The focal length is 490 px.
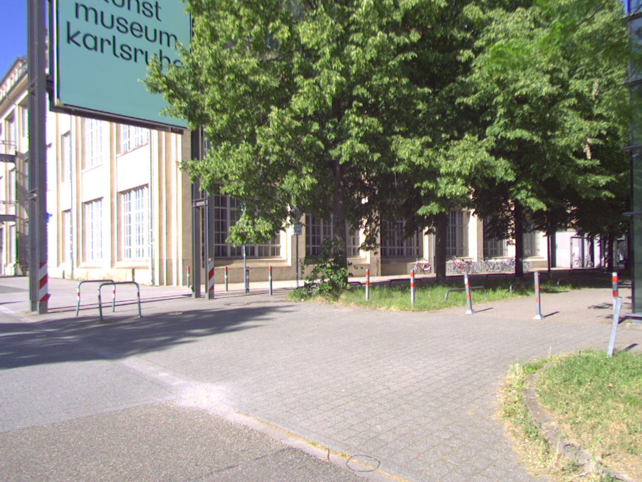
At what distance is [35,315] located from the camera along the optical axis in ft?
44.5

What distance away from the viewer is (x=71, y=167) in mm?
31420

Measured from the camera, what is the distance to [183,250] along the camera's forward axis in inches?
860

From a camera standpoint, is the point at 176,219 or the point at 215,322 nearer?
the point at 215,322

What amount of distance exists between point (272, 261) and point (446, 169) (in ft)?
49.2

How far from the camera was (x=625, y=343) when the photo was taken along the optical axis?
6.63m

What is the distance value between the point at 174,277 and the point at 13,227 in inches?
1370

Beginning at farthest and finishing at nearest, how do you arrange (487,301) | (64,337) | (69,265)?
1. (69,265)
2. (487,301)
3. (64,337)

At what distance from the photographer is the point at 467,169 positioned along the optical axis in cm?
1182

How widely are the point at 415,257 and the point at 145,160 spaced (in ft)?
61.7

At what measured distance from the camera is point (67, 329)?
1084 cm

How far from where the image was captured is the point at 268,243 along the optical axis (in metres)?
12.9

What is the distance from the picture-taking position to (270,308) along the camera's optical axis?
13423mm

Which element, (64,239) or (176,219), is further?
(64,239)

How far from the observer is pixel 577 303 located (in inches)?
487

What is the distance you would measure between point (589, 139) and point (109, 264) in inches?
911

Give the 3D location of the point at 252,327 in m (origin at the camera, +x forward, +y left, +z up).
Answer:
(10.26, 1.40, -1.75)

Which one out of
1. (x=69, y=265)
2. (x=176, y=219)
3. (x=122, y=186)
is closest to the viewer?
(x=176, y=219)

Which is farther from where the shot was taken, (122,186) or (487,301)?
(122,186)

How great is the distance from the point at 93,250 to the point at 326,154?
2180 centimetres

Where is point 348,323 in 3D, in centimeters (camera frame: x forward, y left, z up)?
(1024, -58, -168)

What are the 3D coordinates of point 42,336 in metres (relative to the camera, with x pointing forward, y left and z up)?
(10.12, 5.56, -1.87)

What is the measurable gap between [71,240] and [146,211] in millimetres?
9993
